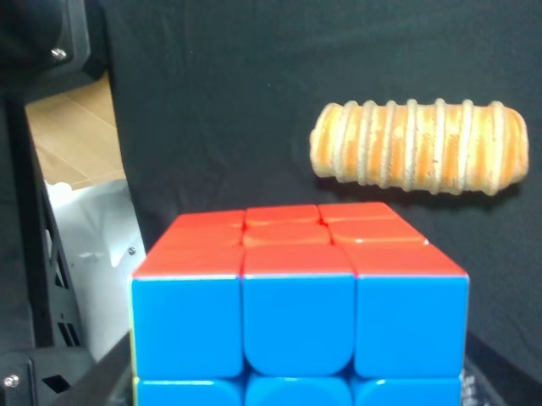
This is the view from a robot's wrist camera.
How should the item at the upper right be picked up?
Grip it gently around its sides, since it may be soft or crumbly.

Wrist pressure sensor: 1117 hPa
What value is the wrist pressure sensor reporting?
1117 hPa

depth from camera for the point at column 489, row 30
Roughly 38.6 cm

Estimate the camera's range to the point at column 467, row 255.
Roughly 36.5 cm

delta depth the point at column 96, row 169 vs the cube at column 296, row 313?
Roughly 36.6 cm

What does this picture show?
A puzzle cube with red and blue faces is close to the camera, with a pale orange, ridged roll that looks like a pastry lying on a dark surface behind it.

